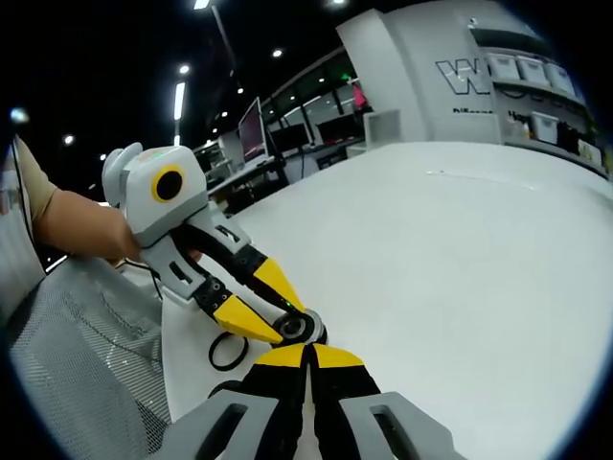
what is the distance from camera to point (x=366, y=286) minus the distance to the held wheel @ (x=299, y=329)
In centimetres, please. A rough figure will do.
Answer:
4 cm.
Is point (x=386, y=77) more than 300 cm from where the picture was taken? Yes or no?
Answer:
No.
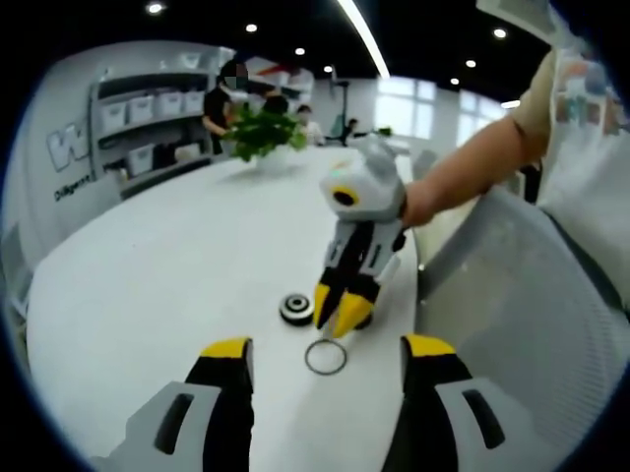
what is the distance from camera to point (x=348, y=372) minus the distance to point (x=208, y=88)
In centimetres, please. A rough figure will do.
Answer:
-147 cm.
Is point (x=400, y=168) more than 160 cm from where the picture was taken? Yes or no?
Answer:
No.
